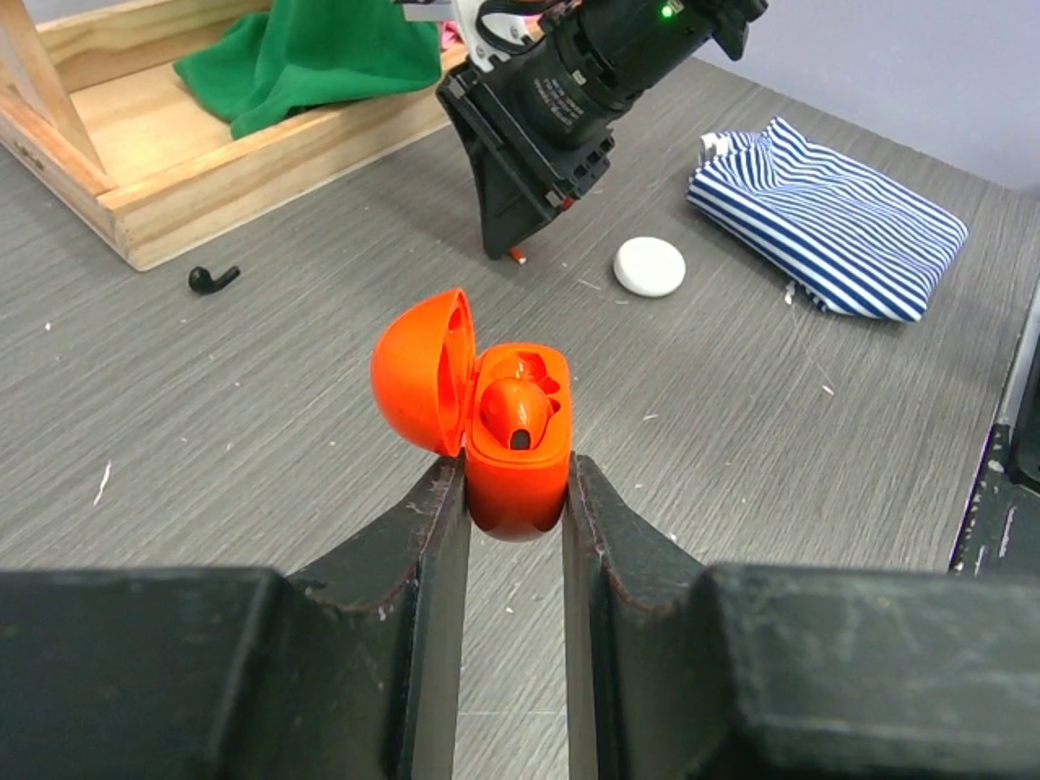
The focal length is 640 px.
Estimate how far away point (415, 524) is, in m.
0.098
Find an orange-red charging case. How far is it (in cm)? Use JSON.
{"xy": [499, 405], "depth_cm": 12.0}
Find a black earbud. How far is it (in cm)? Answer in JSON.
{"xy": [200, 280], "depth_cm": 39.4}
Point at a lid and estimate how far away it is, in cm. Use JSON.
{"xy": [424, 358], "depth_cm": 11.5}
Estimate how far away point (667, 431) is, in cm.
37.3
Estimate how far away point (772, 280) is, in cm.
46.6
